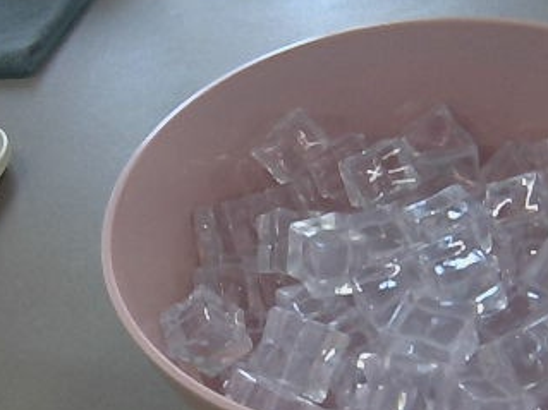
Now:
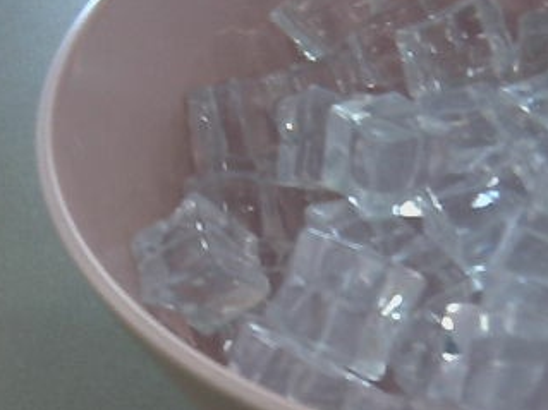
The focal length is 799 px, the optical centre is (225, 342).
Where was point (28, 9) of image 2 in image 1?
[63, 124]
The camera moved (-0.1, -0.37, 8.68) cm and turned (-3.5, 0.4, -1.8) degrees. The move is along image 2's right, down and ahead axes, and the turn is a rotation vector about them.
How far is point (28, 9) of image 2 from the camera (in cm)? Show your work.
Match in image 1: (63, 124)
Lens distortion: small
Without the rotation = (63, 124) rotated by (3.5, -0.4, 1.8) degrees = (62, 65)
Disparity in y = 65 - 9 = 56 px
Pixels from centre = 65 - 342 = -277 px
Depth = (focal length · move down - pixels from centre · move ahead) / disparity = (799 · (-0.37) - (-277) · 8.68) / 56 = (-295.63 - (-2404.36)) / 56 = 2108.73 / 56 = 37.7 cm
